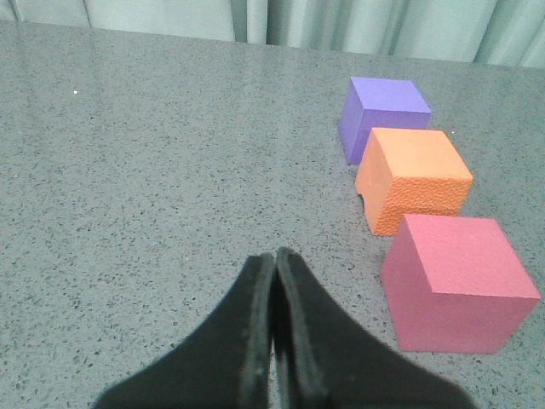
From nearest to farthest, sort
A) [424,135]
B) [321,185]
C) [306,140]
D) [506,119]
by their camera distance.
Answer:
1. [424,135]
2. [321,185]
3. [306,140]
4. [506,119]

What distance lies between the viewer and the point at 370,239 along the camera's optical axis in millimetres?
321

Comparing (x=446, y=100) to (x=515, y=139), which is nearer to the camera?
(x=515, y=139)

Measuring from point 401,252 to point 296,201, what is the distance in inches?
4.32

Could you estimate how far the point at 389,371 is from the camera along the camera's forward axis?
64 millimetres

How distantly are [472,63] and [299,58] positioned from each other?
0.26 metres

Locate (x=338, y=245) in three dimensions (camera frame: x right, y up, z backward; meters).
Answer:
(0.049, -0.045, -0.313)

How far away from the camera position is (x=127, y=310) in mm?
256

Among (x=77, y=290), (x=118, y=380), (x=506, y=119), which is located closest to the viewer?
(x=118, y=380)

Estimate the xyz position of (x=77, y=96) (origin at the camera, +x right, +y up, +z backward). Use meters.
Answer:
(-0.204, 0.093, -0.439)

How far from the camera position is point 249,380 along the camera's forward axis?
6.3cm

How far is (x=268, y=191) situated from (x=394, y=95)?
0.477ft

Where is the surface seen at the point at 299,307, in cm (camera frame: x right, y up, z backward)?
(0.5, -2.5, -8.8)

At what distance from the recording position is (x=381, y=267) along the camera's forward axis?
0.986ft

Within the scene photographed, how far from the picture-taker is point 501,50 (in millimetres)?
612

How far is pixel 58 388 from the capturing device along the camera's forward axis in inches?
8.58

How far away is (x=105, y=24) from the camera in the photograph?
1.899 ft

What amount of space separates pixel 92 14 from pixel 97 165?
31.8 centimetres

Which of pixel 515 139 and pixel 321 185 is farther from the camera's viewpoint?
pixel 515 139

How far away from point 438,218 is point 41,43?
0.51 metres

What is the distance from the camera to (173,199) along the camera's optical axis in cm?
33.4

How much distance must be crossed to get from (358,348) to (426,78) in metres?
0.55

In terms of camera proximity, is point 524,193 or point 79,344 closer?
point 79,344
